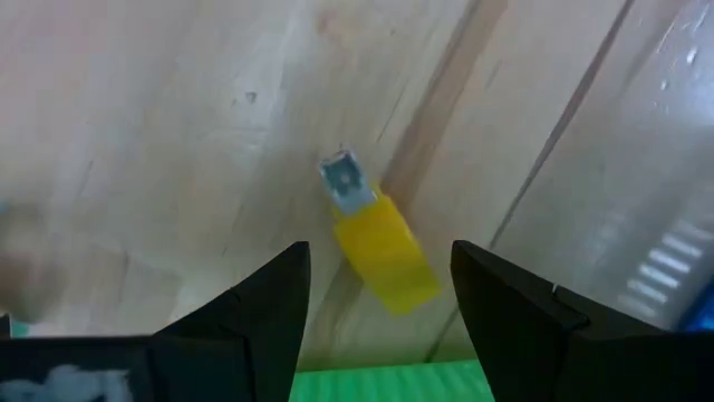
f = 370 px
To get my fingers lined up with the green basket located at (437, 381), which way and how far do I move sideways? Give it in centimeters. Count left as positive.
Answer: -1.6
